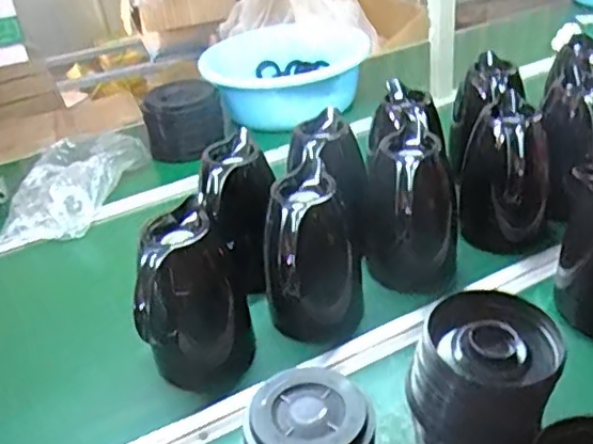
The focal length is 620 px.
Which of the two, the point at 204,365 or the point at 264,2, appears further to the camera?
the point at 264,2

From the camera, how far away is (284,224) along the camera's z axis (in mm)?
713

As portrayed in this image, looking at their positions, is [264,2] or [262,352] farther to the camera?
[264,2]

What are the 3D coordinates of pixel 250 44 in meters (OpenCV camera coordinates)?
(-0.109, -0.423, 1.483)

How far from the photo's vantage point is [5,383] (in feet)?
3.036

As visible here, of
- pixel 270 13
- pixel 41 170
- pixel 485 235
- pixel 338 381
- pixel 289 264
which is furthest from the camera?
pixel 270 13

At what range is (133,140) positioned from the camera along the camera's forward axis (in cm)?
120.6

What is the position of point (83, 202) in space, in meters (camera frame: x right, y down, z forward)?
(-0.363, -0.034, 1.064)

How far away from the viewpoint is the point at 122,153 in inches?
46.78

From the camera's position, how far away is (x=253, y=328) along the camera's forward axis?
31.93 inches

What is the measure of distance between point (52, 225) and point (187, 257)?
0.414 m

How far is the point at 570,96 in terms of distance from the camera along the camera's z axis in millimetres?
924

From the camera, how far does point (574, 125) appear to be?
2.975ft

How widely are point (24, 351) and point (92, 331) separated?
0.106 metres

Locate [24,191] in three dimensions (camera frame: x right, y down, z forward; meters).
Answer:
(-0.511, -0.057, 1.171)

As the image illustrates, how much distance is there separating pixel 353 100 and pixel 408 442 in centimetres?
88.8

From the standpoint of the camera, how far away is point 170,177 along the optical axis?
4.109 feet

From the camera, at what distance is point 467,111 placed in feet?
3.423

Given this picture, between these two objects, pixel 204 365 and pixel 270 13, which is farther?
pixel 270 13

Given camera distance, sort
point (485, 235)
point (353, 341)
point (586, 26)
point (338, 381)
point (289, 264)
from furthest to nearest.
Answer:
point (586, 26) → point (485, 235) → point (353, 341) → point (289, 264) → point (338, 381)

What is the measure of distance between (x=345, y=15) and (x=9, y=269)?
1449 mm

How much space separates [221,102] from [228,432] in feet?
2.494

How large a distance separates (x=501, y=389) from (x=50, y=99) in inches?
70.89
